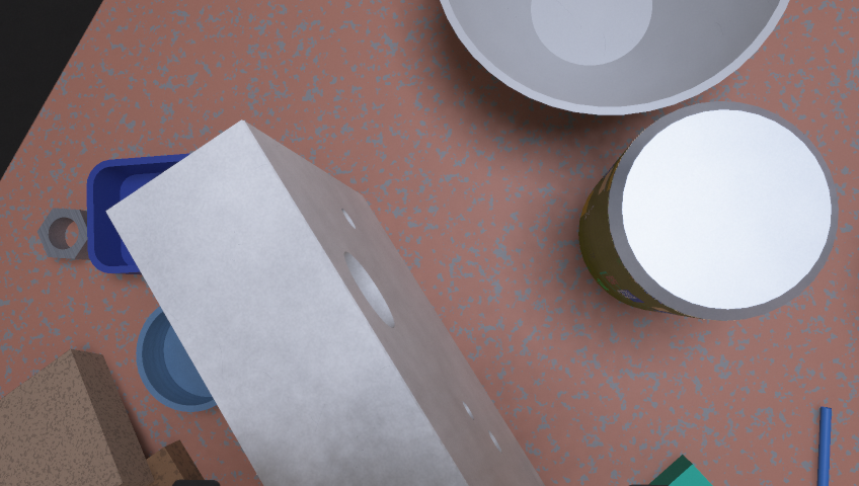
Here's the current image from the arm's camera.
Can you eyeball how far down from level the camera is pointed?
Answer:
82°.
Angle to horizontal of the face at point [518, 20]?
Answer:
57°.
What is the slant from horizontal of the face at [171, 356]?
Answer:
0°.
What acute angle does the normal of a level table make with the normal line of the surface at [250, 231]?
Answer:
0°.
